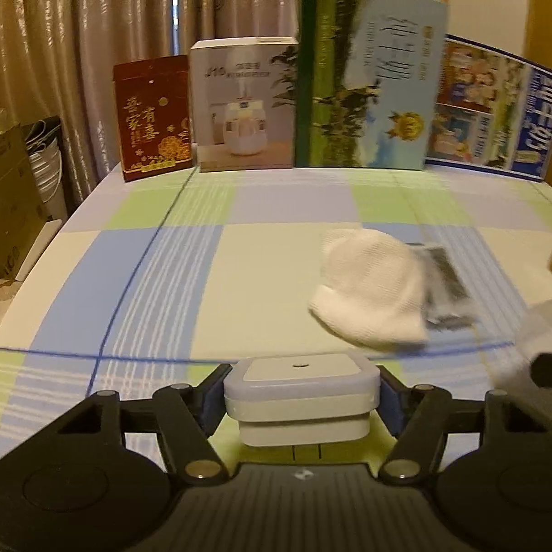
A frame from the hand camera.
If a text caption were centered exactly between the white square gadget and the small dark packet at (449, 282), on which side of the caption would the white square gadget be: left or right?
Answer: left
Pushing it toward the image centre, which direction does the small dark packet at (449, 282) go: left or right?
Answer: left
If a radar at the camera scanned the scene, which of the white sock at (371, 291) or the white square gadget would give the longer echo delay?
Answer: the white sock
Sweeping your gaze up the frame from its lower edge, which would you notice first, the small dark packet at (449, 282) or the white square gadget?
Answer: the white square gadget
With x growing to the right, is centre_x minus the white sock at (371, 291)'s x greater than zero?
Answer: no
